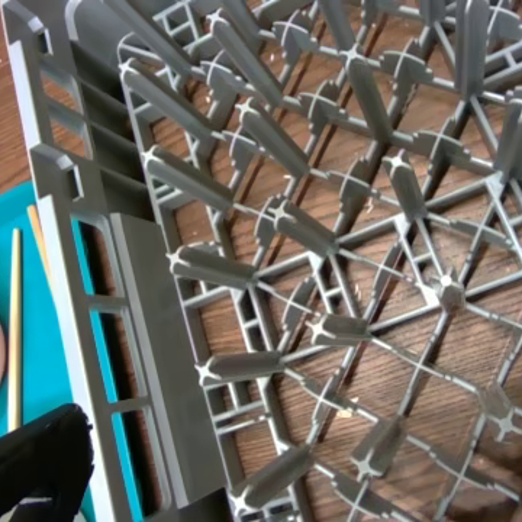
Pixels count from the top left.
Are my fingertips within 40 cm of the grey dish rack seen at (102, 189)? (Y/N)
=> Y
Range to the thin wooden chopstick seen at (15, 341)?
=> approximately 33.7 cm
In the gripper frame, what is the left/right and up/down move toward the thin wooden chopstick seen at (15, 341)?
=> 21.6 cm to the left; 12.3 cm down
